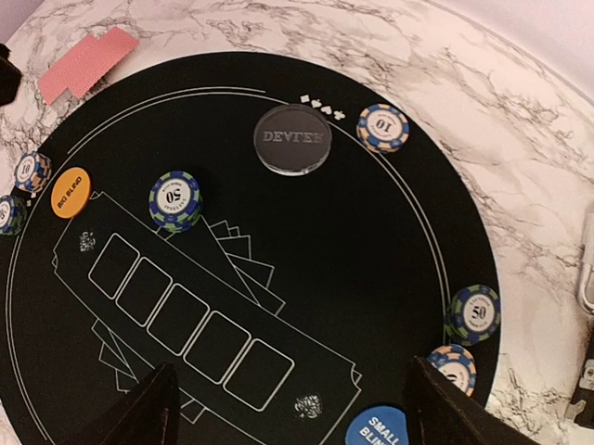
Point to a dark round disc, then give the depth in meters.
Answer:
(293, 138), 0.241 meters

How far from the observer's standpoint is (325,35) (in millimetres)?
281

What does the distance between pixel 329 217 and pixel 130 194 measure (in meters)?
0.163

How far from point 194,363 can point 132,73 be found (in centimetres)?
28.4

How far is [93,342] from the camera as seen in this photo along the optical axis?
0.700ft

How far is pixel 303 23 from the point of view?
0.941 ft

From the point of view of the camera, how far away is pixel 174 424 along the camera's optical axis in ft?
0.277

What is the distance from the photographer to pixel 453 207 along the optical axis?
228mm

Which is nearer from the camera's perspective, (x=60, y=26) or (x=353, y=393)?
(x=353, y=393)

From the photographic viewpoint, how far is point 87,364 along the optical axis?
0.684ft

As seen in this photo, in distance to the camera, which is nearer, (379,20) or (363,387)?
(363,387)

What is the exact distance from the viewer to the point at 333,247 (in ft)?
0.737

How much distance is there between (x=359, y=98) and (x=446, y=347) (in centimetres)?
20.7

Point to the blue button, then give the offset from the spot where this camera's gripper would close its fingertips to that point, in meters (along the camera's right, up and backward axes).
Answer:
(380, 430), offset (0.063, -0.096, -0.093)

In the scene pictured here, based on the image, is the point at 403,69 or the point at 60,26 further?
the point at 60,26

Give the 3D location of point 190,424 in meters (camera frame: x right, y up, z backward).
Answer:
(-0.073, -0.150, -0.195)

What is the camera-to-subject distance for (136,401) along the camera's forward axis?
0.067 meters

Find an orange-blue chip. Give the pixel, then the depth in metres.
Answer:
(382, 128), 0.233 metres

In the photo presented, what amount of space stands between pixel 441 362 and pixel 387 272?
7.4 cm

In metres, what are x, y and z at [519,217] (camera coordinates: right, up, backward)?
(0.196, 0.003, -0.226)
